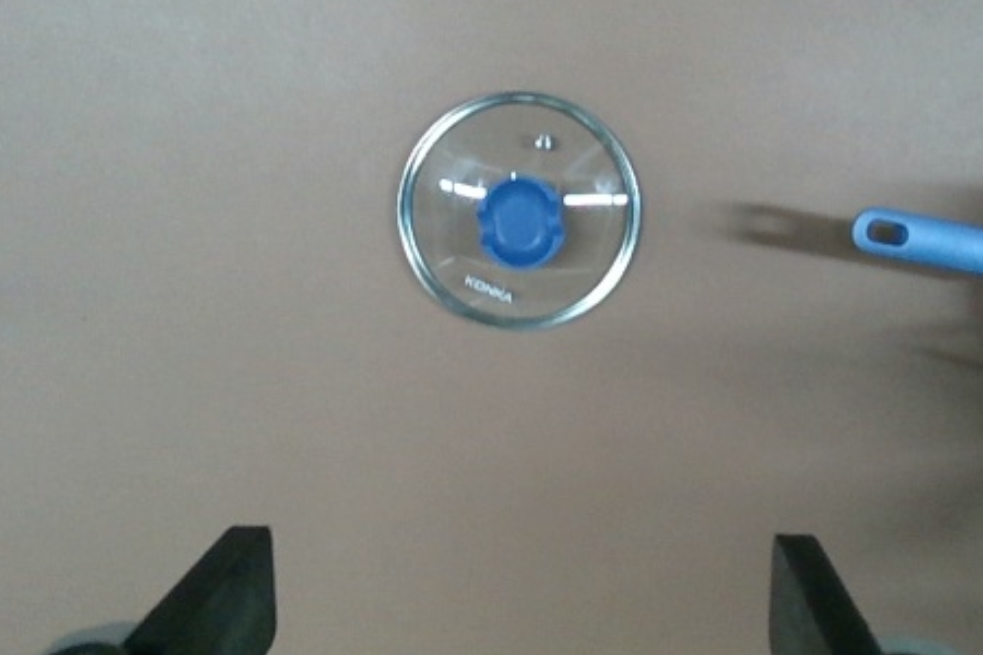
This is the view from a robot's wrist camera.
The estimated width of the blue knob is 0.051 meters.
